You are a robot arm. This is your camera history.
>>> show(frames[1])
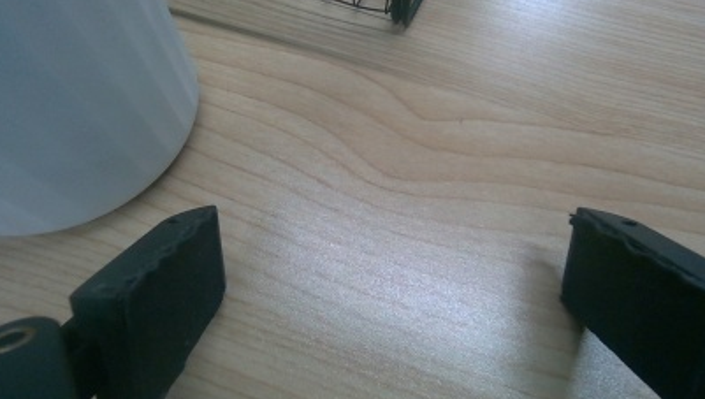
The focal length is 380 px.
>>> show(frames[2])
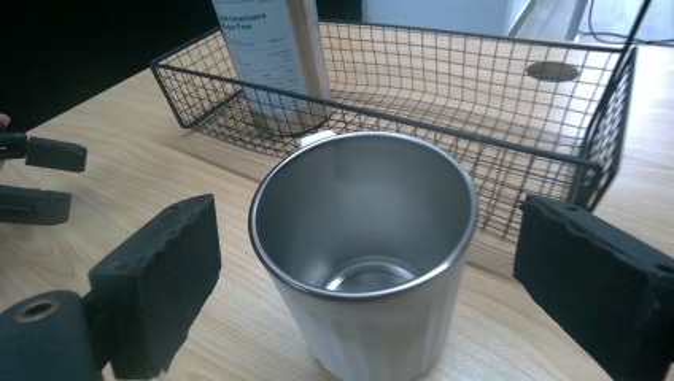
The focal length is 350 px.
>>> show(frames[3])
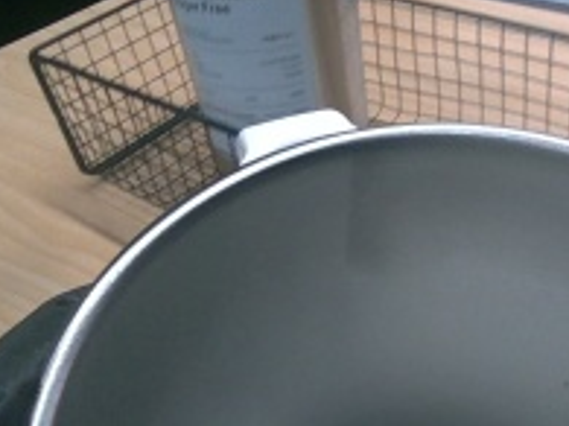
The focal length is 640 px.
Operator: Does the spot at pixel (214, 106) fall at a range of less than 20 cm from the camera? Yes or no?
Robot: No.
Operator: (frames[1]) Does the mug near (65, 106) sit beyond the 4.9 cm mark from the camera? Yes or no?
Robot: Yes.
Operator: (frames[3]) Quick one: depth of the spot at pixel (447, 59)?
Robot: 45 cm.
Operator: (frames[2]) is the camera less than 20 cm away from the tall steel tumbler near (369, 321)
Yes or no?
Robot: Yes.
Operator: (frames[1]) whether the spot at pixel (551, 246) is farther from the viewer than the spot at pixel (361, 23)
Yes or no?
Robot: No.
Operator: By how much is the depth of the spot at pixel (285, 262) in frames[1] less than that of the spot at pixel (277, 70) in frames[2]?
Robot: 20 cm.
